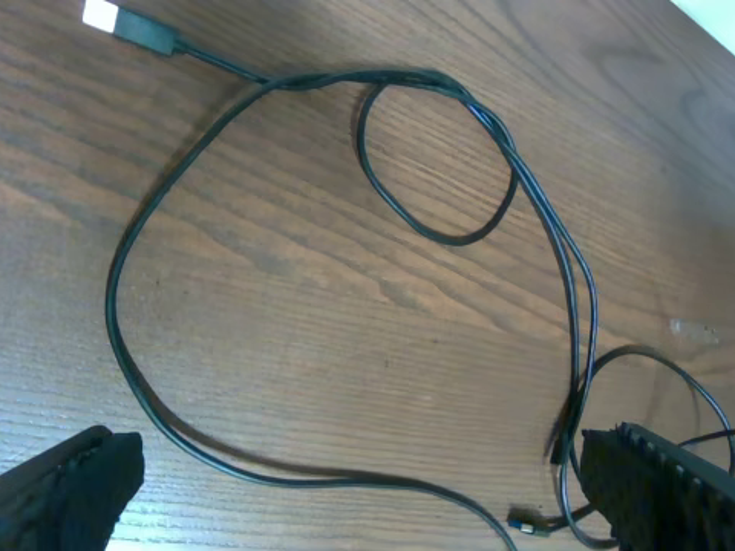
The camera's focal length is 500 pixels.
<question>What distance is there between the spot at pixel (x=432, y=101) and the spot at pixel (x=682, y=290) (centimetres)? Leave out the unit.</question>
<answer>31.0</answer>
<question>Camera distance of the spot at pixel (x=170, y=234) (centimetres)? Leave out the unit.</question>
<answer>24.7</answer>
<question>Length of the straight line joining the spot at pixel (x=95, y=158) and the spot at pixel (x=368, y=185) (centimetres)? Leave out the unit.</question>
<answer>14.7</answer>
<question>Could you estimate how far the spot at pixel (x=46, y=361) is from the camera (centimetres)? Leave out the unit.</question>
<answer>21.9</answer>
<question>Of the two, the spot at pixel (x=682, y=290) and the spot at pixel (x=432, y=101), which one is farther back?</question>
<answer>spot at pixel (x=682, y=290)</answer>
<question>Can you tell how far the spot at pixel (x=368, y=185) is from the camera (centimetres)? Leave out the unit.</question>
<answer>30.3</answer>
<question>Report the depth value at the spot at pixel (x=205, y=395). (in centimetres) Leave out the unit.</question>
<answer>25.2</answer>
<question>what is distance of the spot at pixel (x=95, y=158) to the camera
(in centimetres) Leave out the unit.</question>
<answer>23.1</answer>
